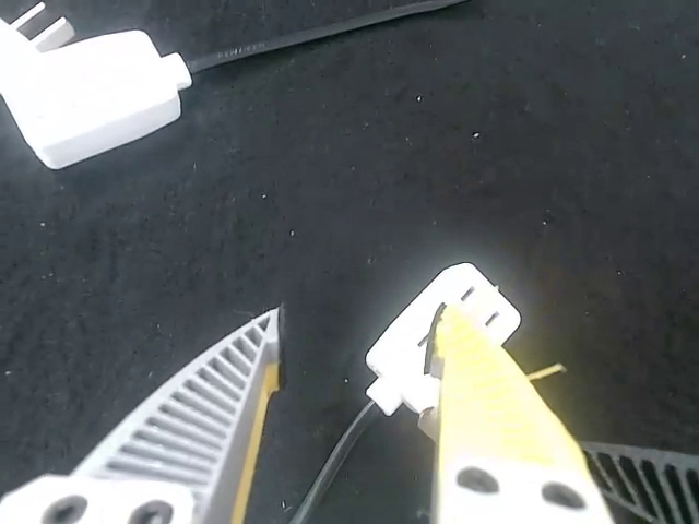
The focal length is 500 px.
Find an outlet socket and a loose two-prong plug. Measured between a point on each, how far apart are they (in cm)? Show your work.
Outlet socket: at (409, 331), depth ~ 16.7 cm
Loose two-prong plug: at (93, 92), depth ~ 16.7 cm
Gap in the image plane ~ 13.3 cm
Depth gap = 16.7 - 16.7 = 0.0 cm
Total distance = sqrt(gap in the image plane**2 + depth gap**2) = sqrt(13.3**2 + 0.0**2) = 13.3 cm
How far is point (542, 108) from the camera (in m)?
0.221
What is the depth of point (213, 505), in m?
0.075
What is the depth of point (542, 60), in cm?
22.7
